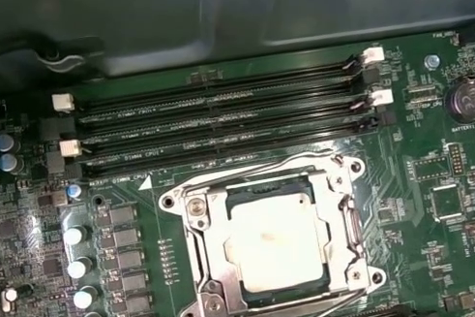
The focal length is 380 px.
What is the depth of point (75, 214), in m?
0.179
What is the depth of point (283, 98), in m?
0.188
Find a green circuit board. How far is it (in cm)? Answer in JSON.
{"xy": [440, 174], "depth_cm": 19.6}
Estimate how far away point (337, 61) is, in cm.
19.2
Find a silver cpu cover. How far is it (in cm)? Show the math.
Pixel: (273, 228)
Edge pixels: (190, 256), (359, 225)
Apparent size = √((359 - 190)² + (256 - 225)²) = 172 px
Physical size ≈ 8.3 cm
Depth = focal length × physical size / apparent size = 380 × 8.3 / 172 = 18.3 cm
